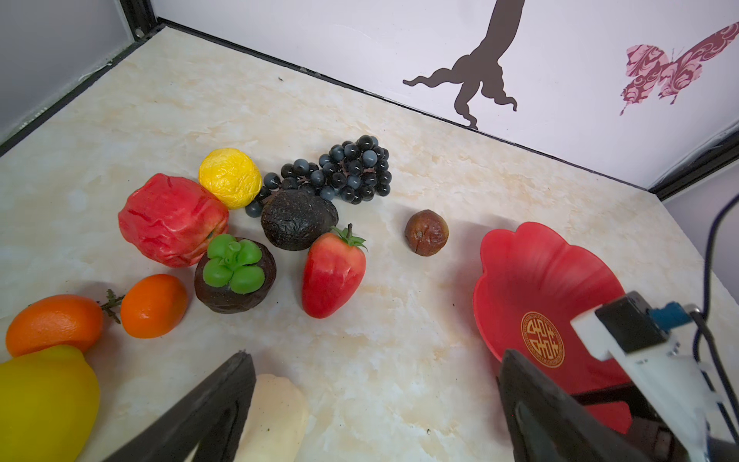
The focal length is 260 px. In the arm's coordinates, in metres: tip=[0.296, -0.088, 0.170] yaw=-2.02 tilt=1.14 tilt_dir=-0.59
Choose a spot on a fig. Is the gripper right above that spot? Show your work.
Fig: at (426, 231)
Going straight down, the gripper lands at: (318, 404)
Offset right in the picture ≈ 0.100 m
Offset up in the picture ≈ 0.155 m
Picture right, in the arm's axes = (cos(yaw), sin(yaw)) = (cos(-2.02), sin(-2.02)) = (-0.434, -0.901)
Picture up, in the arm's axes = (-sin(yaw), cos(yaw)) = (0.901, -0.434)
Move = offset right × picture right + offset up × picture up = 0.100 × (-0.434, -0.901) + 0.155 × (0.901, -0.434) = (0.096, -0.157) m
New position = tip + move = (0.296, -0.088) + (0.096, -0.157) = (0.392, -0.245) m
Distance to move = √(0.096² + (-0.157)²) = 0.184 m
Lined up (within 0.02 m)? 0.184 ≥ 0.02, so no
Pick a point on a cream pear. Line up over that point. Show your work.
Cream pear: at (276, 416)
Going straight down, the gripper lands at: (318, 404)
Offset right in the picture ≈ -0.031 m
Offset up in the picture ≈ -0.011 m
Picture right, in the arm's axes = (cos(yaw), sin(yaw)) = (cos(-2.02), sin(-2.02)) = (-0.434, -0.901)
Picture up, in the arm's axes = (-sin(yaw), cos(yaw)) = (0.901, -0.434)
Move = offset right × picture right + offset up × picture up = -0.031 × (-0.434, -0.901) + (-0.011) × (0.901, -0.434) = (0.004, 0.033) m
New position = tip + move = (0.296, -0.088) + (0.004, 0.033) = (0.300, -0.055) m
Distance to move = √(0.004² + 0.033²) = 0.033 m
Lined up before moving (within 0.02 m)? 0.033 ≥ 0.02, so no
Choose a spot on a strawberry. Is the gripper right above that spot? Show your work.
Strawberry: at (334, 276)
Going straight down, the gripper lands at: (318, 404)
Offset right in the picture ≈ -0.001 m
Offset up in the picture ≈ 0.088 m
Picture right, in the arm's axes = (cos(yaw), sin(yaw)) = (cos(-2.02), sin(-2.02)) = (-0.434, -0.901)
Picture up, in the arm's axes = (-sin(yaw), cos(yaw)) = (0.901, -0.434)
Move = offset right × picture right + offset up × picture up = -0.001 × (-0.434, -0.901) + 0.088 × (0.901, -0.434) = (0.080, -0.037) m
New position = tip + move = (0.296, -0.088) + (0.080, -0.037) = (0.376, -0.125) m
Distance to move = √(0.080² + (-0.037)²) = 0.088 m
Lined up (within 0.02 m)? 0.088 ≥ 0.02, so no
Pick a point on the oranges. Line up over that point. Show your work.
Oranges: at (153, 306)
Going straight down, the gripper lands at: (318, 404)
Offset right in the picture ≈ -0.129 m
Offset up in the picture ≈ 0.050 m
Picture right, in the arm's axes = (cos(yaw), sin(yaw)) = (cos(-2.02), sin(-2.02)) = (-0.434, -0.901)
Picture up, in the arm's axes = (-sin(yaw), cos(yaw)) = (0.901, -0.434)
Move = offset right × picture right + offset up × picture up = -0.129 × (-0.434, -0.901) + 0.050 × (0.901, -0.434) = (0.101, 0.095) m
New position = tip + move = (0.296, -0.088) + (0.101, 0.095) = (0.397, 0.007) m
Distance to move = √(0.101² + 0.095²) = 0.139 m
Lined up before moving (within 0.02 m)? 0.139 ≥ 0.02, so no
